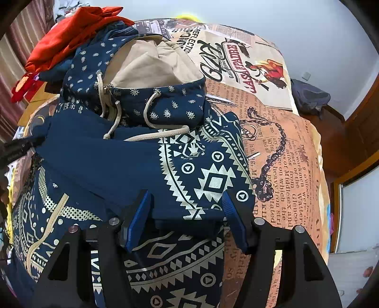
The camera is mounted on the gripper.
A string stretched from the spot at pixel (x=207, y=218) to the bed cover near (x=284, y=147) would measure 15.8cm.
Along the camera's viewing axis, the bed cover near (x=284, y=147) is 17.4cm out.
The spot at pixel (x=69, y=148) sits 14.5cm from the camera.
The straight-line distance between the spot at pixel (x=69, y=148) and the spot at pixel (x=192, y=97) is 18.4cm.
The direct distance between the spot at pixel (x=180, y=44) and the spot at pixel (x=125, y=231) works out to 53.0cm.
The photo places the spot at pixel (x=192, y=97) at a depth of 19.9cm.
Judging by eye, the spot at pixel (x=207, y=218) is 9.6cm from the camera.
